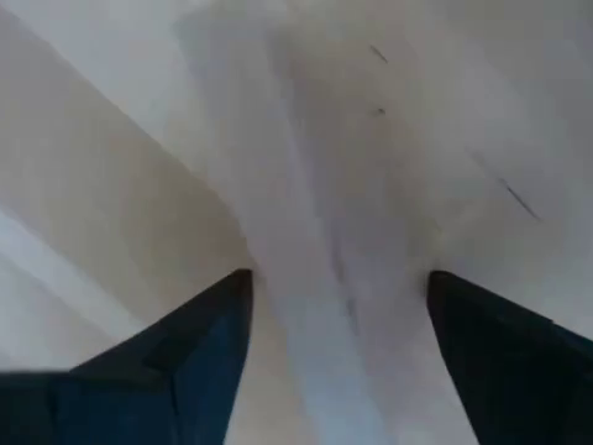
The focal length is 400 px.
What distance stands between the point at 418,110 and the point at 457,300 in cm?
4.4

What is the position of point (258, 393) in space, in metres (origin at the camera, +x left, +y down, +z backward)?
(0.012, 0.054, -0.127)

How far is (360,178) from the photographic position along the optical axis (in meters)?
0.100

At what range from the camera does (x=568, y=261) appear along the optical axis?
102mm

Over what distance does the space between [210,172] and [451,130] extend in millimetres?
61

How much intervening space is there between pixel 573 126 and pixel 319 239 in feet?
0.217

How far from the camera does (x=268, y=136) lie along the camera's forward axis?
101 mm

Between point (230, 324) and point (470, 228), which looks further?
point (470, 228)

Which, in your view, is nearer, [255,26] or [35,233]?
[255,26]

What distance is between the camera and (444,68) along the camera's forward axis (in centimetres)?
8.9

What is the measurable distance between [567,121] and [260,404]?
11.7 centimetres

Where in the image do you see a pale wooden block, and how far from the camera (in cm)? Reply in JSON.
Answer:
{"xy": [309, 211], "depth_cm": 10.6}

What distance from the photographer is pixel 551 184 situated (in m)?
0.096

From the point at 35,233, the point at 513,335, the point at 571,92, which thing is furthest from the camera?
the point at 35,233

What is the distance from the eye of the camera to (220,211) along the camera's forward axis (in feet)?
0.357

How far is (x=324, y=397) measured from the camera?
12.4 centimetres

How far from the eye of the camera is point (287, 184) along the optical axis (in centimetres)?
10.4

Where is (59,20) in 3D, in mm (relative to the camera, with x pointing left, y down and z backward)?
(57, -49, -98)
